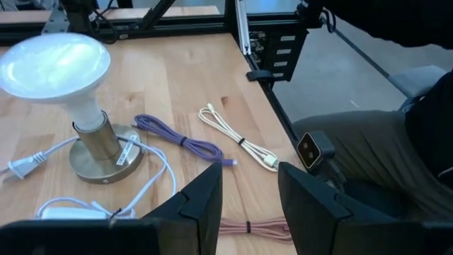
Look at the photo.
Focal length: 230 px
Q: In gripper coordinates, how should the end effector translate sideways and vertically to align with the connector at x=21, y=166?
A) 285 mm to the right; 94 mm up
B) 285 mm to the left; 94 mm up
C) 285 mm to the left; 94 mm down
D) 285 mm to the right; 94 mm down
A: C
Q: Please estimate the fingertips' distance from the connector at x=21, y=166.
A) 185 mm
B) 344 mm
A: B
